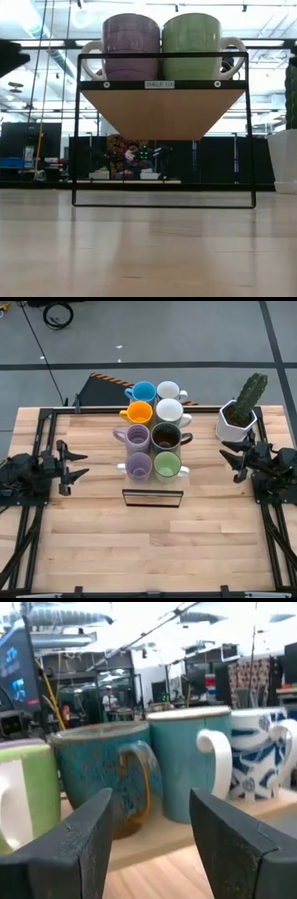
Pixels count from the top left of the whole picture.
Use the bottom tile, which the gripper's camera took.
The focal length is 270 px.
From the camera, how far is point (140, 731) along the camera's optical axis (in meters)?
0.251

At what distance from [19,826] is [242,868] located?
0.647 ft

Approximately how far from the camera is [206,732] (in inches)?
10.04

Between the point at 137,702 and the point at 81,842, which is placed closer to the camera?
the point at 81,842

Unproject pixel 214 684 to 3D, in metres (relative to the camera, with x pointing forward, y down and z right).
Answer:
(4.554, -1.097, 1.088)

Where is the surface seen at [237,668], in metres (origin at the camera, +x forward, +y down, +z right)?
(4.474, -1.343, 1.455)

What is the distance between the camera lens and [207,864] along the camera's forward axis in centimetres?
9.0

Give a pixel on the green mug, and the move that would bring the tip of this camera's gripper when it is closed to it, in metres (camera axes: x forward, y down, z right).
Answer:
(12,804), offset (0.097, 0.024, -0.112)

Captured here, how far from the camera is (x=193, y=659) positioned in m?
5.084

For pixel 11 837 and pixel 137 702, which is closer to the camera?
pixel 11 837

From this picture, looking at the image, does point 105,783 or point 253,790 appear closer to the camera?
point 105,783

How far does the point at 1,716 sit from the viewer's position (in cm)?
55.6

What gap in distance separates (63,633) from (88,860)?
17.445 ft

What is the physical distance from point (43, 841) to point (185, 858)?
265mm

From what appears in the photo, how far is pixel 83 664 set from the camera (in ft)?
16.534

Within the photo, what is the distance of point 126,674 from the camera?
5.113m

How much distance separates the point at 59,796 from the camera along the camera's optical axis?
0.257m

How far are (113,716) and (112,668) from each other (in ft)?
3.043
